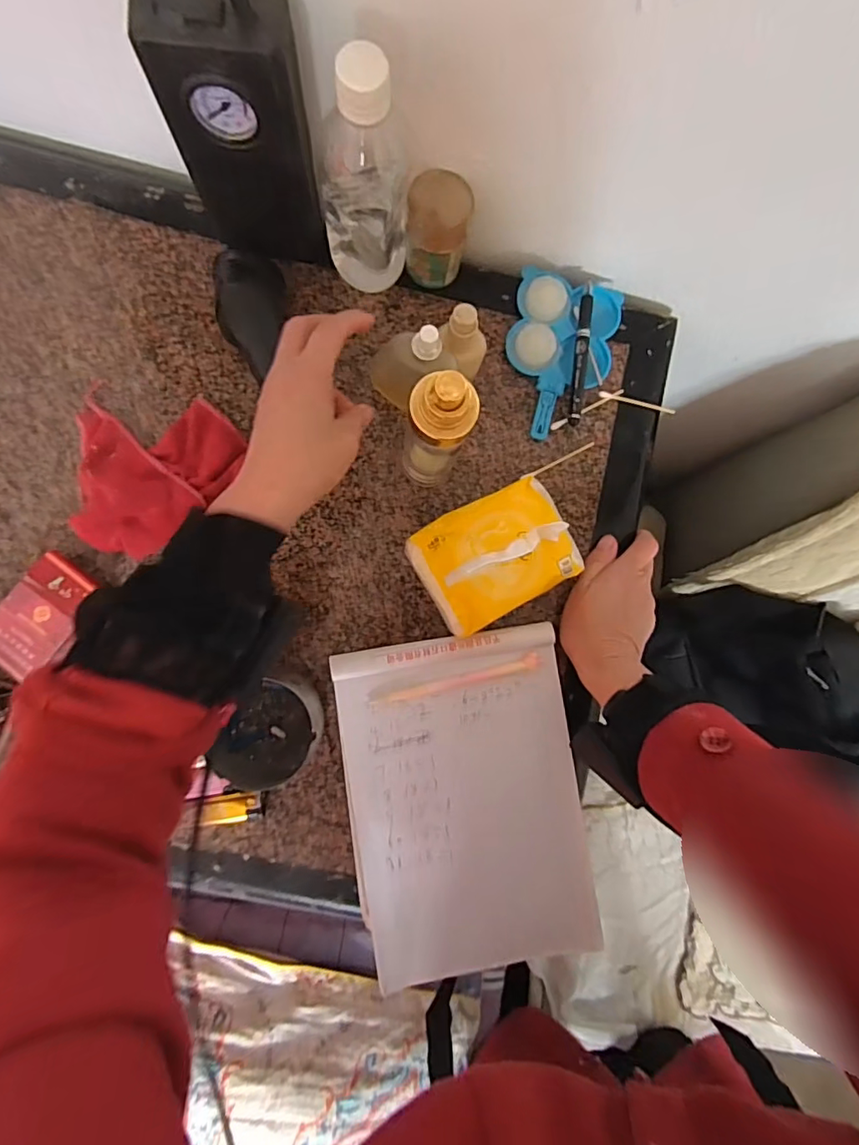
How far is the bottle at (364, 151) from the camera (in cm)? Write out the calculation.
Edges: (363, 39), (363, 293)
Actual size ≈ 18.1 cm
Size in the image = 293 - 39 = 254 px
Focal length ≈ 530 px
Distance = focal length · actual size / size in the image = 530 · 18.1 / 254 = 37.8 cm
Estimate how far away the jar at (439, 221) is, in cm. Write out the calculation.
Edges: (441, 168), (436, 289)
Actual size ≈ 10.0 cm
Size in the image = √((441 - 436)² + (289 - 168)²) = 121 px
Distance = focal length · actual size / size in the image = 530 · 10.0 / 121 = 43.8 cm
